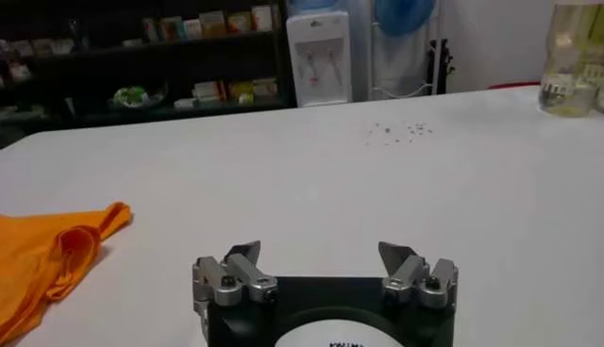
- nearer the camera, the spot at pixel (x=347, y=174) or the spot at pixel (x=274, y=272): the spot at pixel (x=274, y=272)
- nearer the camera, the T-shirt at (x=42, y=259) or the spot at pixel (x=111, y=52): the T-shirt at (x=42, y=259)
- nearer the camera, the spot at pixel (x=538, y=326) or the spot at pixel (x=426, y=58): the spot at pixel (x=538, y=326)
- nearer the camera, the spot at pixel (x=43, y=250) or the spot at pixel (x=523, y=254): the spot at pixel (x=523, y=254)
